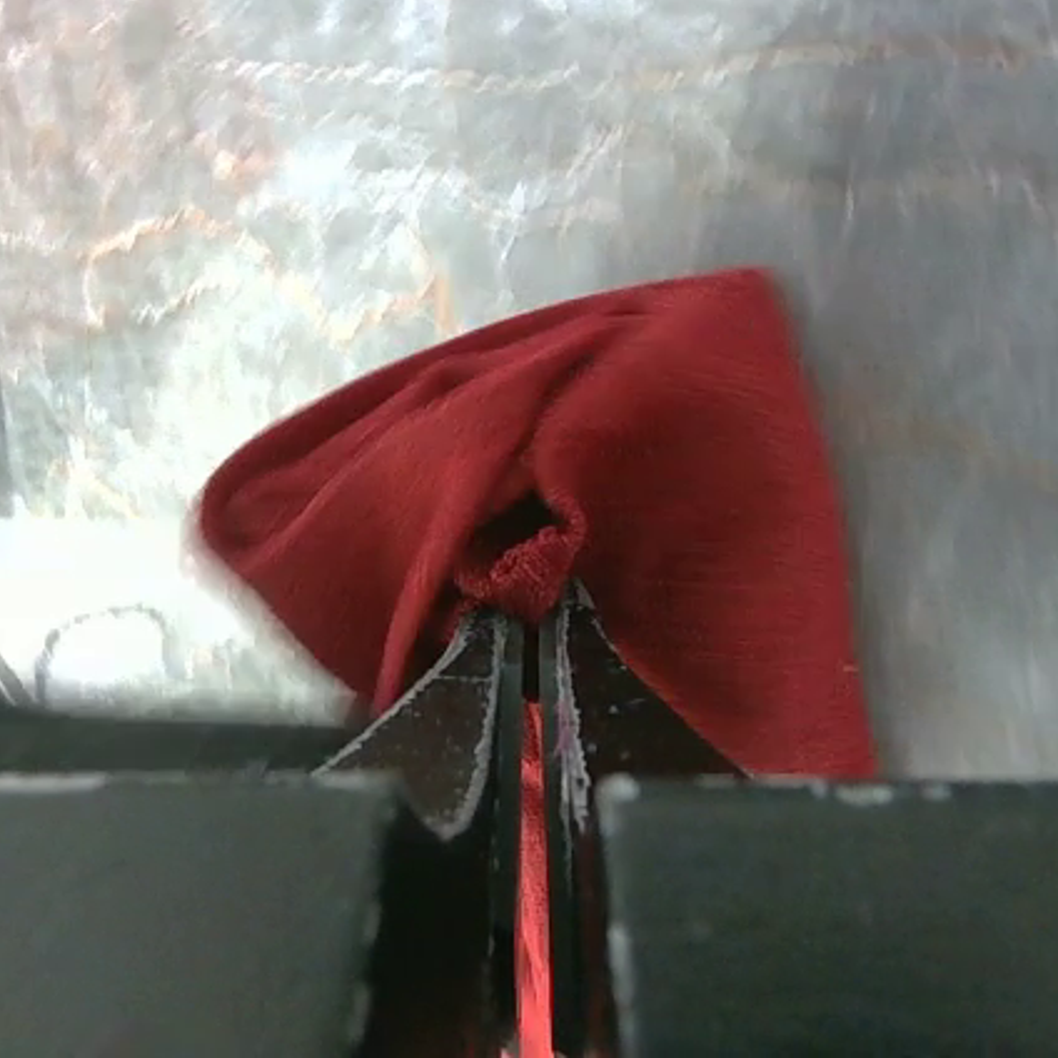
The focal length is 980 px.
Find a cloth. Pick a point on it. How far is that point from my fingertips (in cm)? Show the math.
Where the fingertips would meet: pixel (536, 598), depth ≈ 14.9 cm
Cloth: pixel (630, 485), depth ≈ 12.3 cm
Ahead = object depth − fingertip depth = 12.3 − 14.9 = -2.6 cm
Right of the fingertips ≈ 1.2 cm
Down from the fingertips ≈ -1.8 cm
Total distance = √(ahead² + right² + down²) = √((-2.6)² + 1.2² + (-1.8)²) = 3.4 cm
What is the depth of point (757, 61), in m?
0.128
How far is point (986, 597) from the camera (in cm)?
12.4
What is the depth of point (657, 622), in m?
0.126
